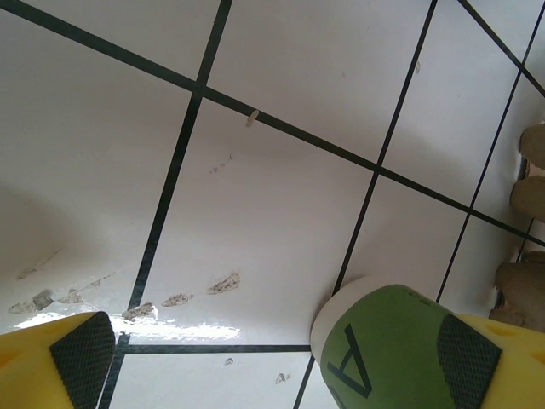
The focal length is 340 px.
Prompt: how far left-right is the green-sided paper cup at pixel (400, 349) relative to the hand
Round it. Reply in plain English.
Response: Approximately 2 inches to the right.

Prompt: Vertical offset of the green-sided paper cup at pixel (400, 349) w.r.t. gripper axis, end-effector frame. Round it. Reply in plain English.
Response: Around 1 inch down, I think.

